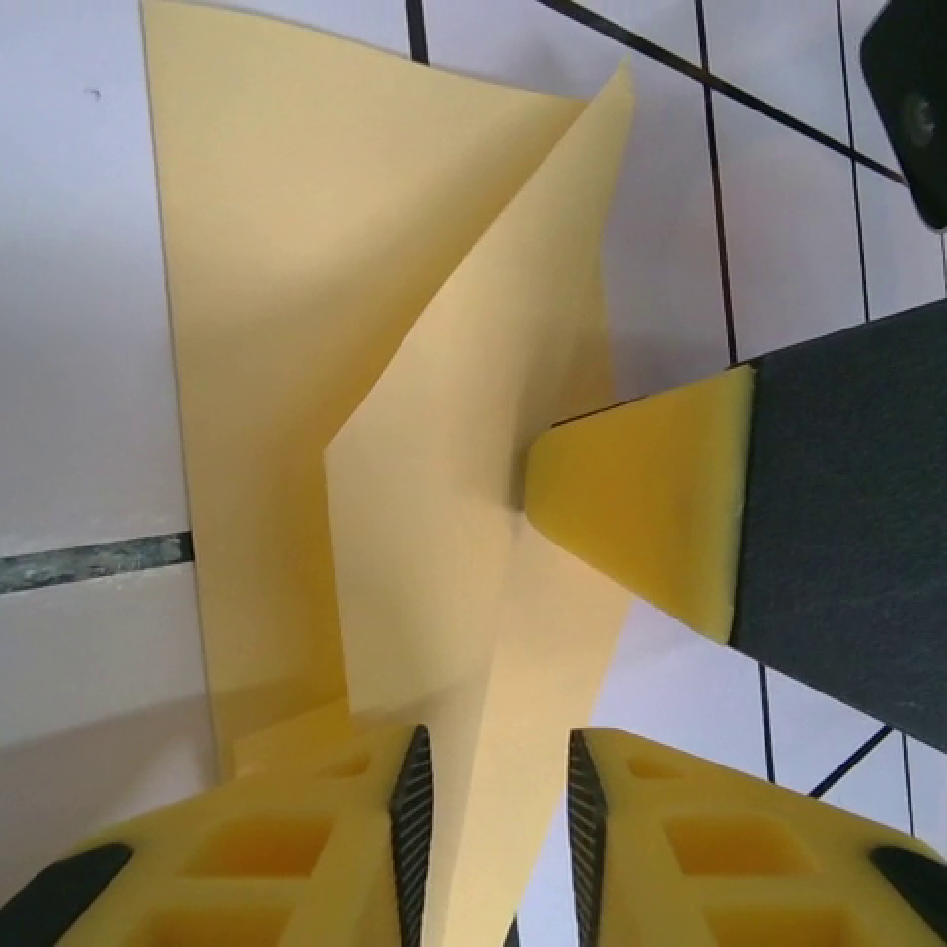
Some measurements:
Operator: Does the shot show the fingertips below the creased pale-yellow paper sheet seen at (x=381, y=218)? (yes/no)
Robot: Yes.
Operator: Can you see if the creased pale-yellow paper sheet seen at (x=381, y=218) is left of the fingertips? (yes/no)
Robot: Yes.
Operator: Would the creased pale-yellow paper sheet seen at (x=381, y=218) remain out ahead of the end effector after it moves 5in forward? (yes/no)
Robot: No.
